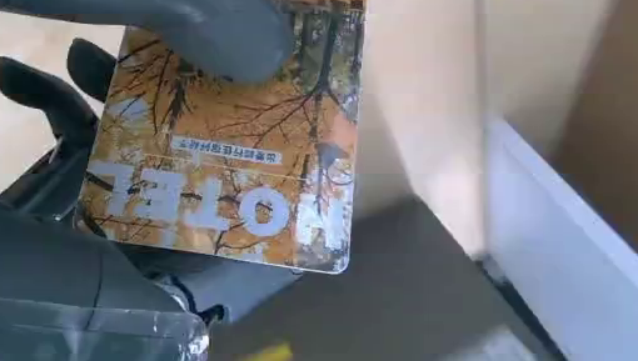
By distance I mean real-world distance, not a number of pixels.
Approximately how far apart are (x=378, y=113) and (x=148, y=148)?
0.309 metres

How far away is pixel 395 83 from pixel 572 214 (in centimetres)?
15.0

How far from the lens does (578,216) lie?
0.384m

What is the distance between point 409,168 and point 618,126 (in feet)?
0.528

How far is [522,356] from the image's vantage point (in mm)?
330

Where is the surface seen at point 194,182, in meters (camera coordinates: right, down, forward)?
(-0.026, 0.000, 0.111)

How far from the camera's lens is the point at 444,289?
1.270 ft

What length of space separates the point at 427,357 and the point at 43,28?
0.957ft

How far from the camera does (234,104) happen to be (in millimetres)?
117

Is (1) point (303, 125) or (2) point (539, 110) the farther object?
(2) point (539, 110)

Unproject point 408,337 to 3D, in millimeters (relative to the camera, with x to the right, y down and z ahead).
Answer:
(57, 101, 365)

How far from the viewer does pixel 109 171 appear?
0.357ft

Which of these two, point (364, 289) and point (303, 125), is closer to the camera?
point (303, 125)

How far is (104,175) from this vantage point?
0.109 meters

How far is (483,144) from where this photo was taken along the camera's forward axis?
0.484m

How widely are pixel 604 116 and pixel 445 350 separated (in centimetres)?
23.4

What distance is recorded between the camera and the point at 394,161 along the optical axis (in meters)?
0.458

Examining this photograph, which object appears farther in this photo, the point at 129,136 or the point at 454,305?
the point at 454,305

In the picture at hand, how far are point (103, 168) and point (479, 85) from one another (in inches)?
14.31

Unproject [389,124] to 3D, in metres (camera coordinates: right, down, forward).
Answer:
(0.053, -0.044, 0.421)

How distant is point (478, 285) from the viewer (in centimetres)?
38.0
